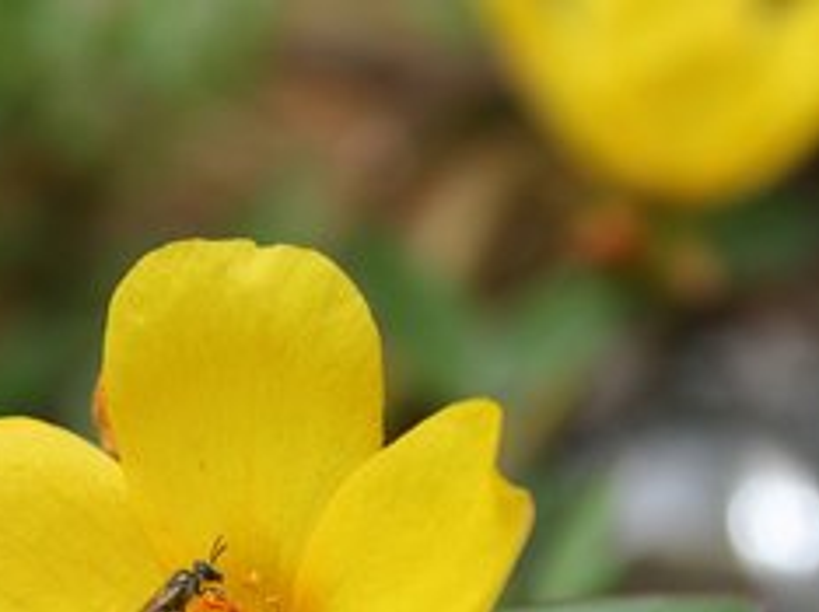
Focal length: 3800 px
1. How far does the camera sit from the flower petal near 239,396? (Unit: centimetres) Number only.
17.2
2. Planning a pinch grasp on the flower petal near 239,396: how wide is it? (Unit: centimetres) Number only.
1.3
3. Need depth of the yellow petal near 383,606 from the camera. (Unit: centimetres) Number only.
17.0
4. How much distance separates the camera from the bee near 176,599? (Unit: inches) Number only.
6.8
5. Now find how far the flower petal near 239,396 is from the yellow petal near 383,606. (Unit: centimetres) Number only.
1.2
